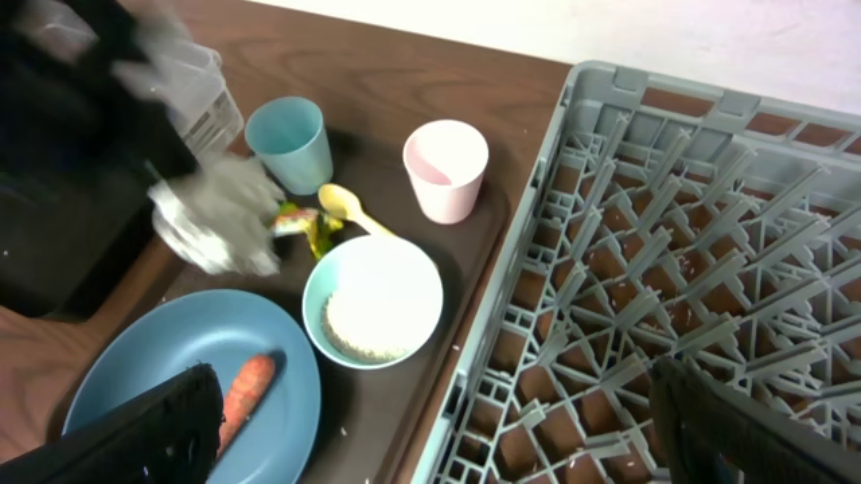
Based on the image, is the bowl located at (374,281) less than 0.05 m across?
No

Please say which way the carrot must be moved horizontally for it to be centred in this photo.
Right

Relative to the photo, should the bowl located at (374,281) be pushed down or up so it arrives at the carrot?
Down

